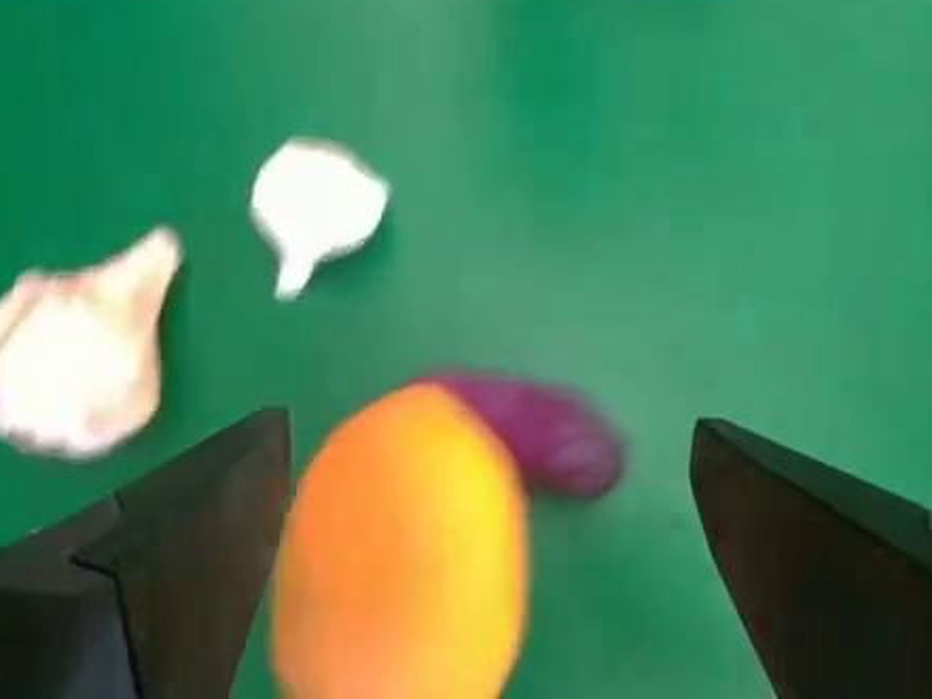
[request] Give the straight-line distance between the garlic bulb at [58, 367] and the tool tip.
[reply] 4.4 in
[request] Is the orange-yellow fruit to the gripper's left or to its right?
[reply] left
[request] To center the gripper's aim on the orange-yellow fruit, which vertical direction in the camera picture?
[reply] down
[request] how far is the orange-yellow fruit in front of gripper along the direction its pointing
[reply] 0.5 in
